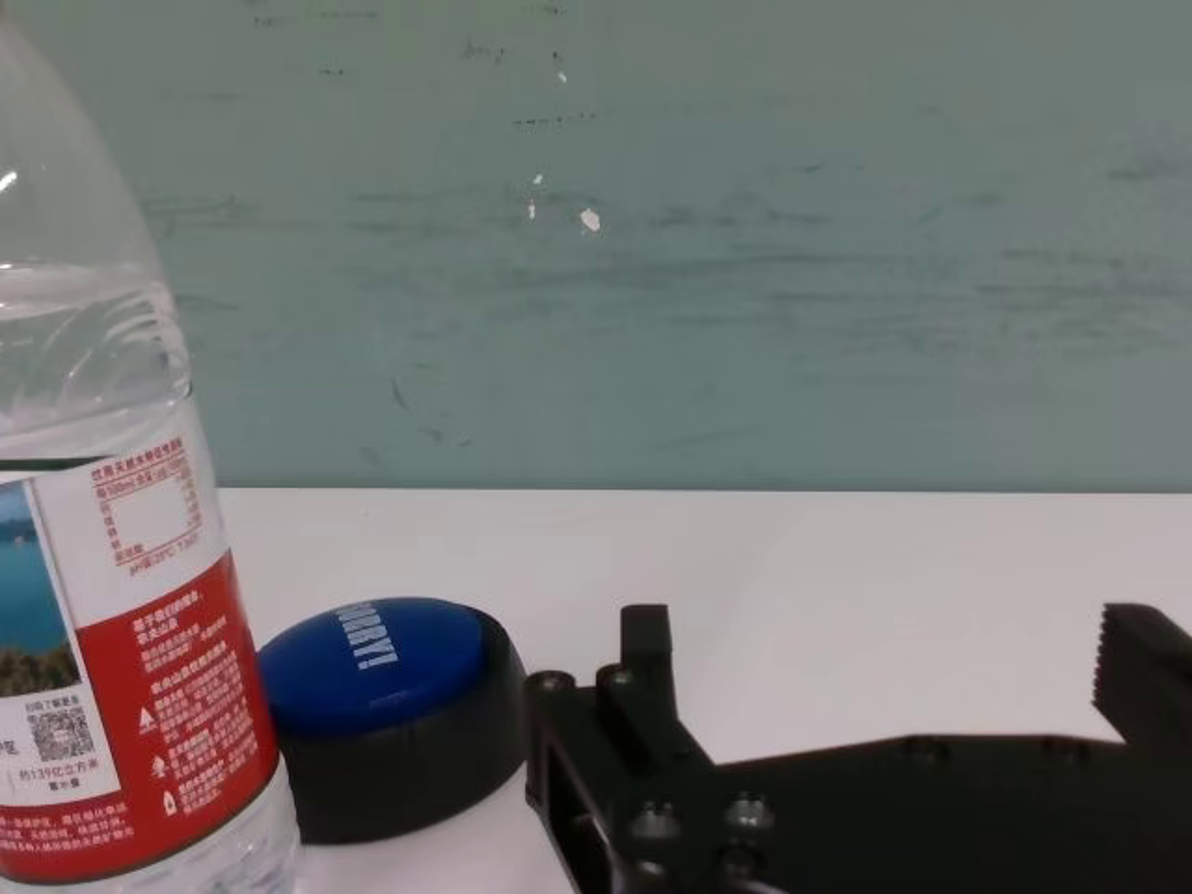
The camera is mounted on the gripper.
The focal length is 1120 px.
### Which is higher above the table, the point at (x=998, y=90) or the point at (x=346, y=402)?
the point at (x=998, y=90)

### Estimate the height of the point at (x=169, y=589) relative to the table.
approximately 9.5 centimetres

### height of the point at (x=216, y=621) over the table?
approximately 8.2 centimetres

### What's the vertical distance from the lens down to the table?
approximately 18.3 centimetres

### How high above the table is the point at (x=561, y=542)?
approximately 0.0 centimetres

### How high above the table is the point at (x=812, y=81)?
approximately 17.0 centimetres

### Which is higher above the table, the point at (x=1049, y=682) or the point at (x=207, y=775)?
the point at (x=207, y=775)

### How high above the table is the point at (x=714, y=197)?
approximately 12.8 centimetres

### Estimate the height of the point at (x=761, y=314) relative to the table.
approximately 7.9 centimetres

